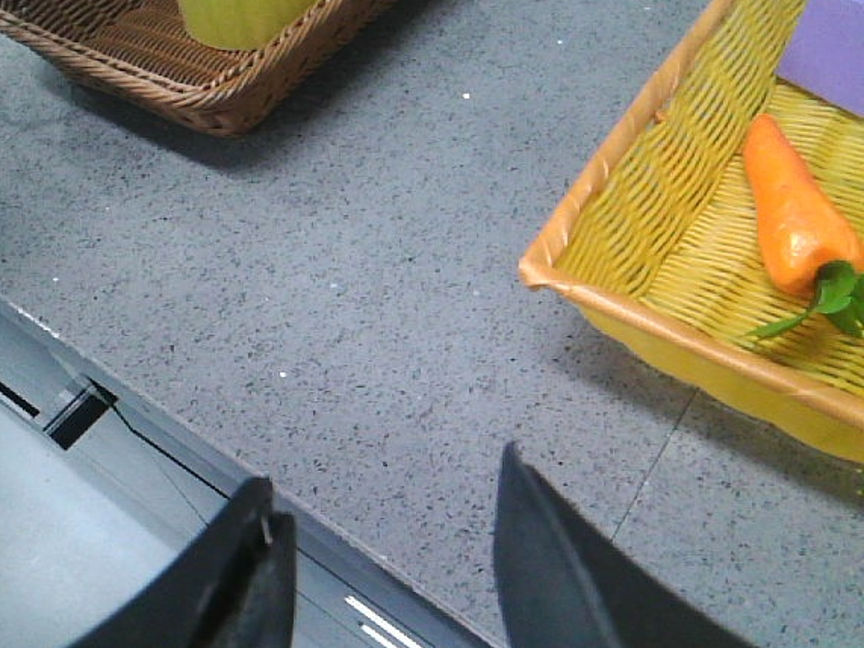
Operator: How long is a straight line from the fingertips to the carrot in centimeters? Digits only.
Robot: 31.8
